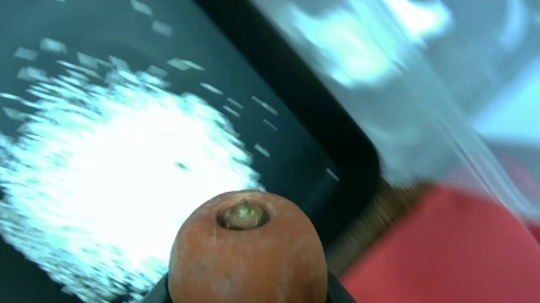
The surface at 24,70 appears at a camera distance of 183 millimeters.
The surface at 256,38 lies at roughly 192 millimeters from the camera.
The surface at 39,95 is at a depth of 185 millimeters.
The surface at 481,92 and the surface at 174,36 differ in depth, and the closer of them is the surface at 174,36.
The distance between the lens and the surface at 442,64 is 247 millimeters.
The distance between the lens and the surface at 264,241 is 72 millimeters.
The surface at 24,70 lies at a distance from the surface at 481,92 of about 289 millimeters.
